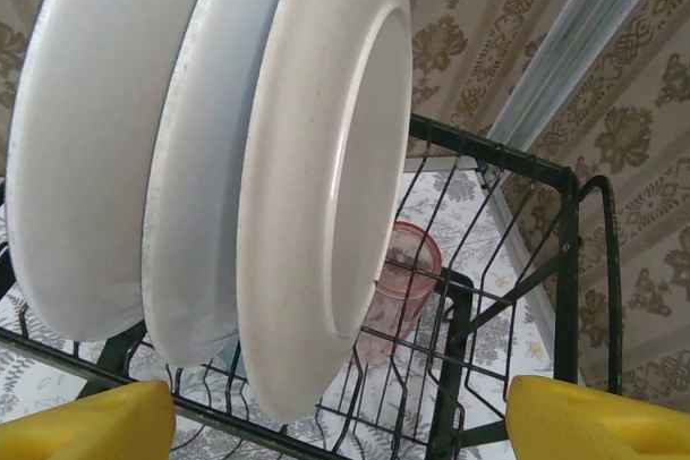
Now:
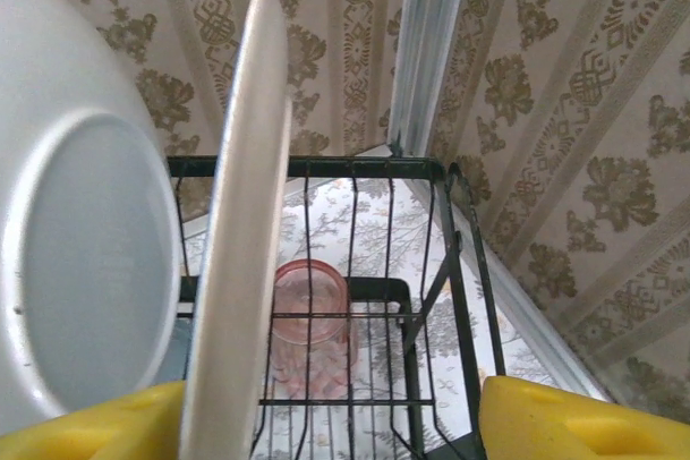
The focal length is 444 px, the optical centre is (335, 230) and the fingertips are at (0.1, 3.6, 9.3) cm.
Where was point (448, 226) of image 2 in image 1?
[571, 229]
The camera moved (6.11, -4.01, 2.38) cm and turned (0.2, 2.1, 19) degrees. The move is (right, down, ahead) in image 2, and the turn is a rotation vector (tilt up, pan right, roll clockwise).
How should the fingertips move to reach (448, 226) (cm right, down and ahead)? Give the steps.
Match in image 1: (571, 229)
Lens distortion: small
Corrected for the turn = (571, 229) rotated by (-0.2, -2.1, -19) degrees = (538, 158)
Disparity in x = 538 - 448 = 90 px
Pixels from centre = 538 - 335 = 203 px
Depth = (focal length * move right - pixels from centre * move ahead) / disparity = (444 * 6.11 - 203 * 2.38) / 90 = (2712.84 - 483.14) / 90 = 2229.7 / 90 = 24.8 cm
Right of the camera = (x - centre x) * depth / focal length = (448 - 335) * 24.8 / 444 = 6.3 cm
Down from the camera = (y - centre y) * depth / focal length = (226 - 230) * 24.8 / 444 = -0.2 cm
Offset = (right, down, depth) - fingertips = (6.3, -0.2, 24.8) - (0.1, 3.6, 9.3) = (6.2, -3.8, 15.5) cm
Between the fingers? no
